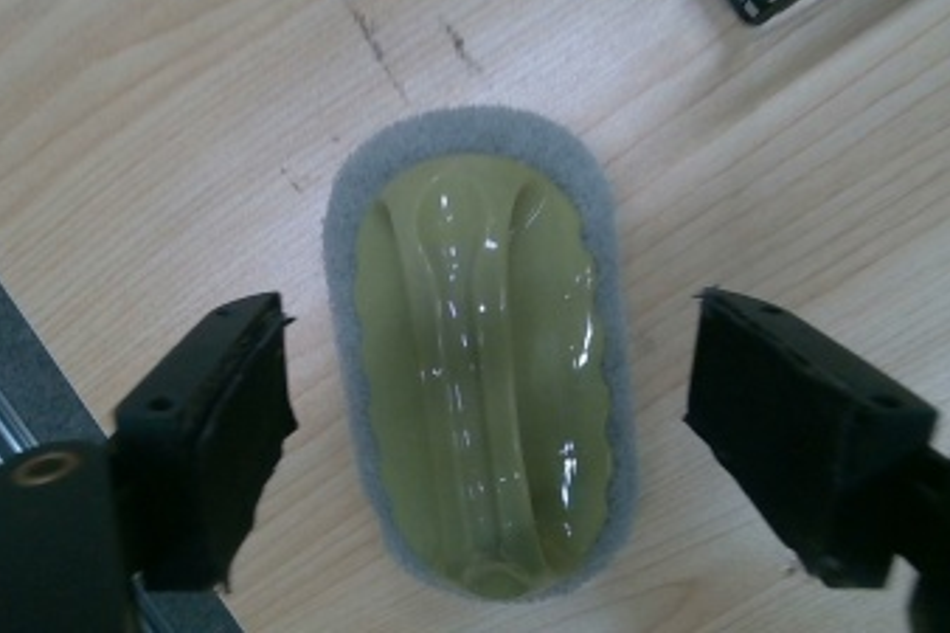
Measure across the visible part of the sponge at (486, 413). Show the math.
Real size ≈ 13.2 cm
Opposite edges: (455, 111), (506, 598)
Size in pixels = √((506 − 455)² + (598 − 111)²) = 490 px
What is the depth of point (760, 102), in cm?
16.7
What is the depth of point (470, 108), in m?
0.18
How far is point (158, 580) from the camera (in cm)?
7.4
